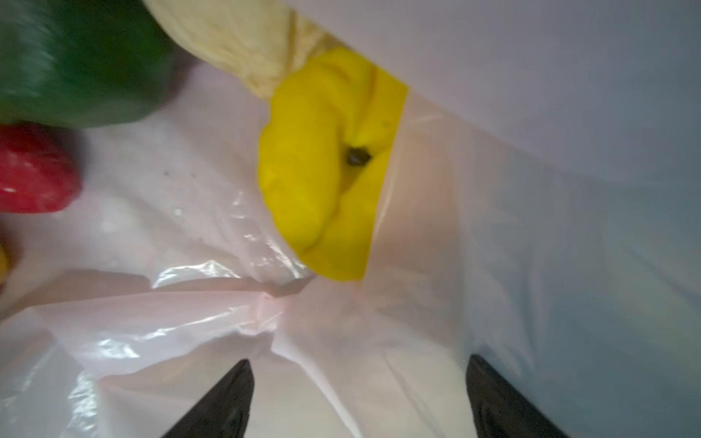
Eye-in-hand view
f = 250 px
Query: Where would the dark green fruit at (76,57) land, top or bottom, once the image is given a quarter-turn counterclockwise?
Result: bottom
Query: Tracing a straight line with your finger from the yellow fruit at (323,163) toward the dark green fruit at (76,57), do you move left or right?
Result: left
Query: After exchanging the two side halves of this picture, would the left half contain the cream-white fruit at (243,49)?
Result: no
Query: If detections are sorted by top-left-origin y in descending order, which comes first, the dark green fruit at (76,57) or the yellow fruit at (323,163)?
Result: the yellow fruit
